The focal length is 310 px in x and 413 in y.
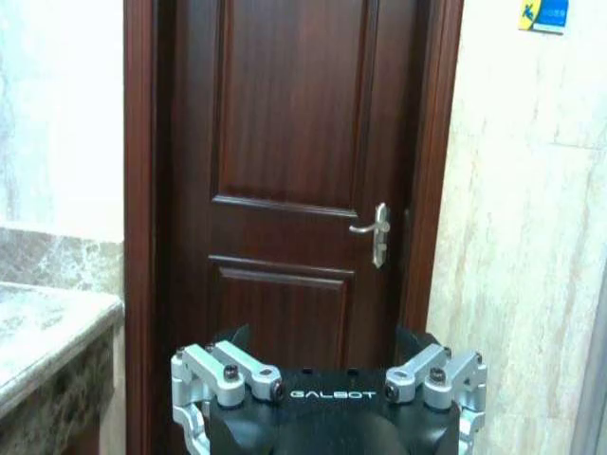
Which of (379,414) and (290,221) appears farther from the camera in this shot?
(290,221)

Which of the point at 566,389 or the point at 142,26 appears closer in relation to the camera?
the point at 142,26

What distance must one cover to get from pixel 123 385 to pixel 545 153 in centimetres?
128.9

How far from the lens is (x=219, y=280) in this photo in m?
0.962

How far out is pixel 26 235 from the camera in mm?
836

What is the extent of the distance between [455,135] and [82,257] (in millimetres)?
1040

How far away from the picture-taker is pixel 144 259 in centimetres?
84.4

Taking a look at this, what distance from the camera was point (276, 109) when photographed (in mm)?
910

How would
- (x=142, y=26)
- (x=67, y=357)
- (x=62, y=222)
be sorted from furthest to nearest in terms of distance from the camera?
(x=62, y=222) → (x=142, y=26) → (x=67, y=357)

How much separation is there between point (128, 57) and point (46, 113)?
9.93 inches

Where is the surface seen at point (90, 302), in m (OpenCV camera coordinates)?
(-0.588, 0.147, 0.832)

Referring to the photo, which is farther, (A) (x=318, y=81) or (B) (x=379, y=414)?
(A) (x=318, y=81)

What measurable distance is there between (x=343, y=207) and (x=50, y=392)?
2.530 ft

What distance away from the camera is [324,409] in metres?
0.127

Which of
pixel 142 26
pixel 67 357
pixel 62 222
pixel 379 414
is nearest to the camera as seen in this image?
pixel 379 414

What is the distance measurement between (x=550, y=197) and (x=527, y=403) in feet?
1.500

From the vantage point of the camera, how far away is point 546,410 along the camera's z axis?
91.6cm

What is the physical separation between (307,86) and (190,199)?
431mm

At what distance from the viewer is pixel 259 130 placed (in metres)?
0.917

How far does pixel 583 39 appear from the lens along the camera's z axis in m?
0.804

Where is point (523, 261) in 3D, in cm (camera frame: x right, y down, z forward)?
(60.4, 6.5, 86.7)

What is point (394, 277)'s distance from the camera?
3.052 feet

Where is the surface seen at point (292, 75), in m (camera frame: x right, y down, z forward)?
(-0.045, -0.338, 0.899)
